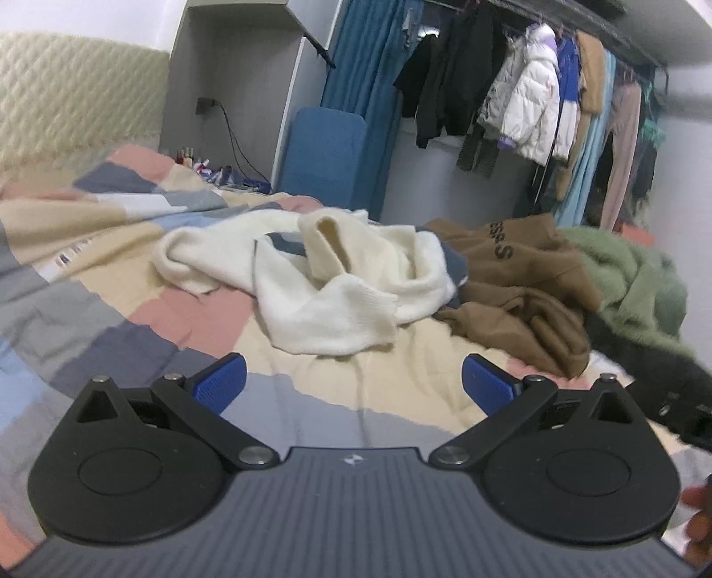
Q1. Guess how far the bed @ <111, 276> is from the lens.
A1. 0.446 m

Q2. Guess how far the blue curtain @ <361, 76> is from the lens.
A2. 2.322 m

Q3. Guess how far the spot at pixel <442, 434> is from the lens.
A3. 0.367 m

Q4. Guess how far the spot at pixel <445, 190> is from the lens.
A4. 2.641 m

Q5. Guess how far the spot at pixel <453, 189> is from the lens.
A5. 2.612 m

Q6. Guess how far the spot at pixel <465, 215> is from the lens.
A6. 2.638 m

